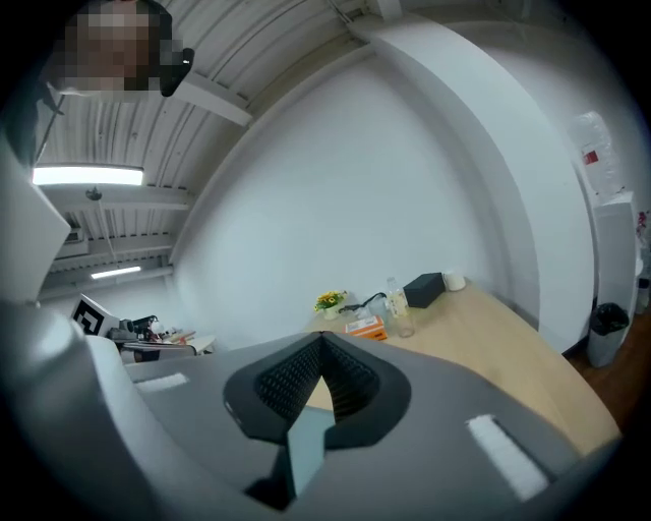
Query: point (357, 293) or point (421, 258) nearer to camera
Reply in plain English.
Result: point (421, 258)
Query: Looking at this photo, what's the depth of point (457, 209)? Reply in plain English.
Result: 694 mm from the camera.
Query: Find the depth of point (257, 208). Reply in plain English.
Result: 1316 mm or so.
